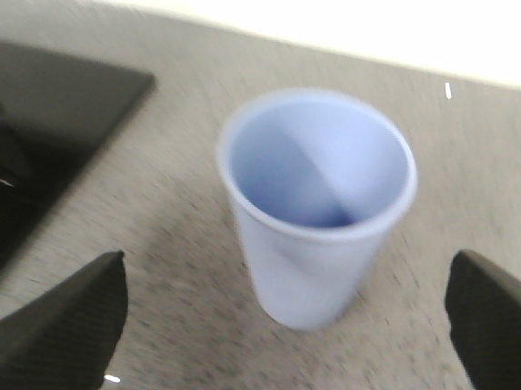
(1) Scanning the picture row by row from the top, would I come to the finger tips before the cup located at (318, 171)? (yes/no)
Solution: No
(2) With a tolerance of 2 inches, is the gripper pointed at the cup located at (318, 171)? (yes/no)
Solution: Yes
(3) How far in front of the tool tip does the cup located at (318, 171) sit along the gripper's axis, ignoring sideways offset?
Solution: 124 millimeters
